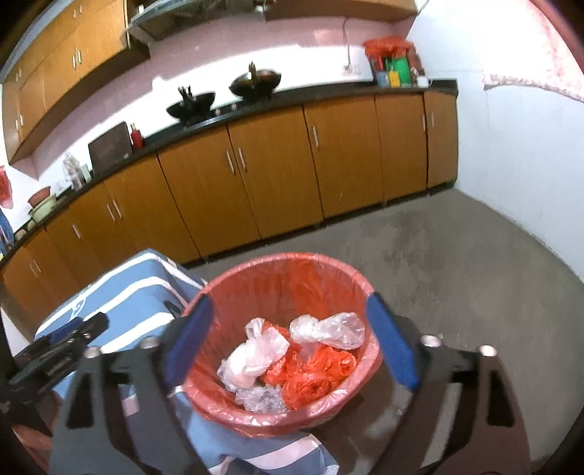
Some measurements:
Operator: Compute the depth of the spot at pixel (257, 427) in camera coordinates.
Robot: 15.0 cm
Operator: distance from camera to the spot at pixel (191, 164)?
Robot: 98.4 cm
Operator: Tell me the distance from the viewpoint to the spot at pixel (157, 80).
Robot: 109.3 cm
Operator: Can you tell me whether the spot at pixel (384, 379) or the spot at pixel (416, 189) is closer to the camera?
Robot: the spot at pixel (384, 379)
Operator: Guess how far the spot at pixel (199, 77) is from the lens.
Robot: 116.8 cm
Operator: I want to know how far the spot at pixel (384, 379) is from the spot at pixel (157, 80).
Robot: 207.5 cm
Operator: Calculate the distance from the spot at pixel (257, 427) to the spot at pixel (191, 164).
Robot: 109.0 cm
